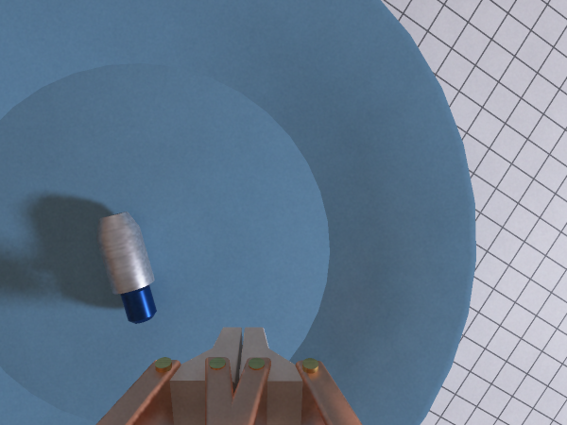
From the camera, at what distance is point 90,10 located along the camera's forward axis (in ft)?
0.479

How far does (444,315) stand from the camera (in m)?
0.162

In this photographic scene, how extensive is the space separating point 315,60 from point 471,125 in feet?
0.248

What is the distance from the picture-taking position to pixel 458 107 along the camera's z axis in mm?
174

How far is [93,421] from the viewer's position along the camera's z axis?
0.167m

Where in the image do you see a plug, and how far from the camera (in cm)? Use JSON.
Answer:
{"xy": [127, 264], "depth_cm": 14.6}

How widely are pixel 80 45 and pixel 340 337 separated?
156 mm

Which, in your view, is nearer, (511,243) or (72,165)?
(72,165)

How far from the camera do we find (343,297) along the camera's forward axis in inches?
6.70

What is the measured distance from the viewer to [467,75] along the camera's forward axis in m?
0.172

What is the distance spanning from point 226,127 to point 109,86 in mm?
48

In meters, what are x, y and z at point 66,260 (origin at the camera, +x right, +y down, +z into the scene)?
(-0.088, 0.019, 0.159)

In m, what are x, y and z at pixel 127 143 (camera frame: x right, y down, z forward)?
(-0.062, -0.028, 0.157)

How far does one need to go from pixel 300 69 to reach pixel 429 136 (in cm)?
5.6

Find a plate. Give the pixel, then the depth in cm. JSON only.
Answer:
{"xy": [229, 190], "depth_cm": 16.3}

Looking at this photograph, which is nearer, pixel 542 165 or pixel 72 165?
pixel 72 165

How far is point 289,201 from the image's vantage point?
0.545ft

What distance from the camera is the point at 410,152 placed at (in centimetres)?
15.7
